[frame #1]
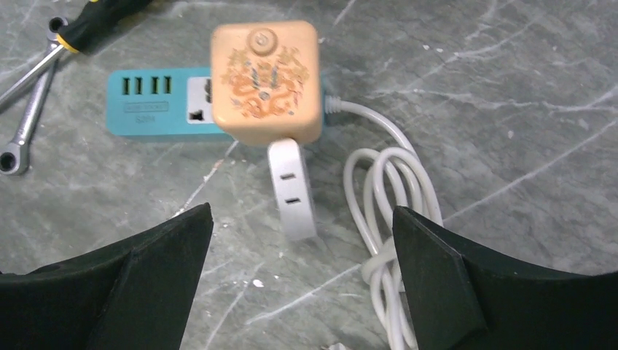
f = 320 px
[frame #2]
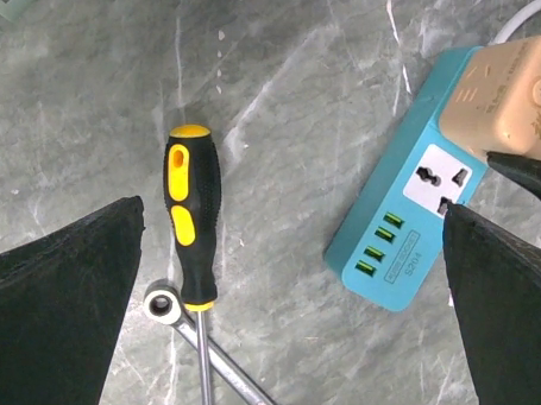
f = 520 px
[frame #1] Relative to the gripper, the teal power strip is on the left.
